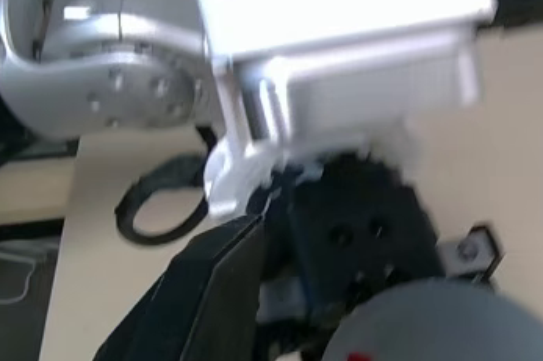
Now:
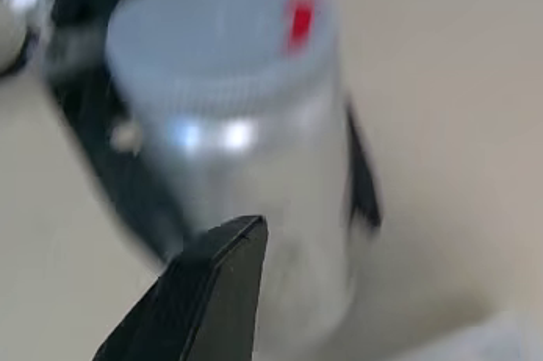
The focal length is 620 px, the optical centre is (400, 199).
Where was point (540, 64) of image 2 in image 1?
out of view
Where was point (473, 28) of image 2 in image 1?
out of view
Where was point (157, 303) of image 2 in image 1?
on the gripper
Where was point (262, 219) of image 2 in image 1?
on the gripper
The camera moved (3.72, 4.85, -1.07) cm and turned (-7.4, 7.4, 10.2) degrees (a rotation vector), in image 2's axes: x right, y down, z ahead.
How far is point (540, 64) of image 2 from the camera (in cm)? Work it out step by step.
Match in image 1: out of view, so can't triangulate
Estimated depth ~ 46.3 cm
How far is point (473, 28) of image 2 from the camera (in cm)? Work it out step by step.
Match in image 1: out of view, so can't triangulate
Estimated depth ~ 49.1 cm
